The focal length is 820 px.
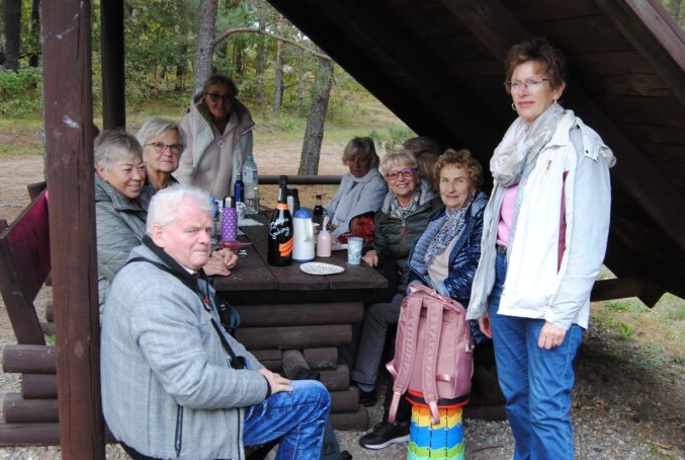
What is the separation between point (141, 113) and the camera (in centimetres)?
2398

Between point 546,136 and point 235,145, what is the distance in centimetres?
342

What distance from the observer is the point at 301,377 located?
152 inches

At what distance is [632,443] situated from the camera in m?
4.44

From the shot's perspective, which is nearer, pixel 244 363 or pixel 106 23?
pixel 244 363

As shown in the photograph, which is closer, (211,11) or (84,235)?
(84,235)

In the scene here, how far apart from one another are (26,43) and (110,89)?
20459 millimetres

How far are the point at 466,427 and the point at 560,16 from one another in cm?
233

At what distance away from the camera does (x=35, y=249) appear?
423 cm

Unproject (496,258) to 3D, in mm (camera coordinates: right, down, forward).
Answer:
(653, 122, 3454)

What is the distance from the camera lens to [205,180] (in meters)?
6.24

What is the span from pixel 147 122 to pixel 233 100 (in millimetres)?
1489

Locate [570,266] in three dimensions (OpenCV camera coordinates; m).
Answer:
(0.86, 0.14, 3.04)

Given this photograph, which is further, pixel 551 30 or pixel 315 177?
pixel 315 177

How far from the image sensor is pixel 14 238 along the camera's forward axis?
377 cm

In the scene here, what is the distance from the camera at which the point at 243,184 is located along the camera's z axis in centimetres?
630

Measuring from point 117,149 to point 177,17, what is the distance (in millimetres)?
17779

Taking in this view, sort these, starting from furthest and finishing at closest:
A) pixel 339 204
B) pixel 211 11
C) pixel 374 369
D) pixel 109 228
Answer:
pixel 211 11, pixel 339 204, pixel 374 369, pixel 109 228

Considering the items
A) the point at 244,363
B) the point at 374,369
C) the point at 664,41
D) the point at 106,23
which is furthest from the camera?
the point at 106,23

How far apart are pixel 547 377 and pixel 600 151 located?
0.91 metres

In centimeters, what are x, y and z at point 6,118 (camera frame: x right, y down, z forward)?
(-817, -271, 2101)

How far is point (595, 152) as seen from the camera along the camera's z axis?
312 centimetres

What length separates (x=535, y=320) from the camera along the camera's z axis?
3.17 metres
